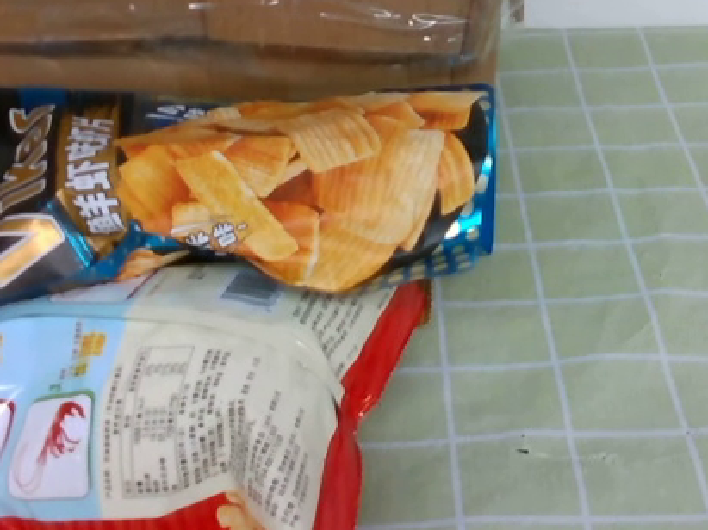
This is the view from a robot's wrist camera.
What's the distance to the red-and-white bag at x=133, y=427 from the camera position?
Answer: ~0.362 metres
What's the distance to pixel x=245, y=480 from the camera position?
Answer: ~0.343 metres
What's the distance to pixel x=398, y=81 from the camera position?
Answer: ~0.474 metres
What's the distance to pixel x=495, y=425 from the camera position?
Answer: ~0.436 metres
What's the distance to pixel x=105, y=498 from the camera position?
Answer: ~0.363 metres
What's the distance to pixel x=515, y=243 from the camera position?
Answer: ~0.526 metres
